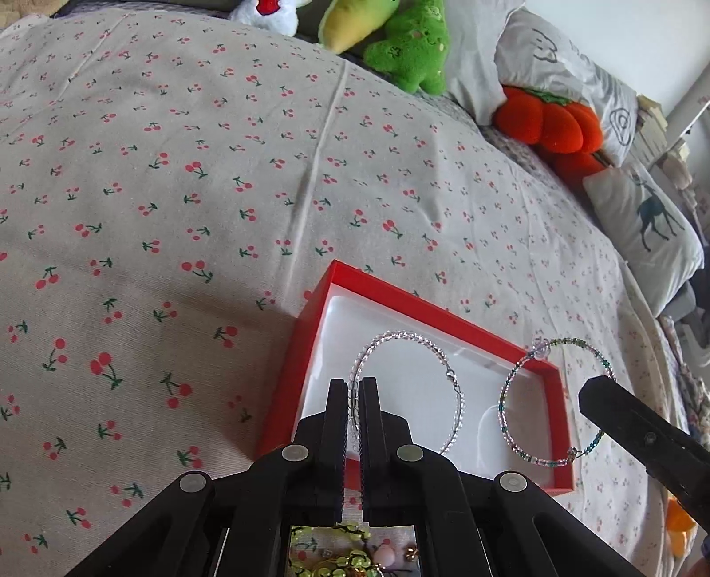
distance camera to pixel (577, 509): 20 cm
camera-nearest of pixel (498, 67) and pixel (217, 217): Pixel (217, 217)
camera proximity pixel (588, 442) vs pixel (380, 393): Pixel (380, 393)
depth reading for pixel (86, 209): 15 cm
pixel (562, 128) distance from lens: 59 cm
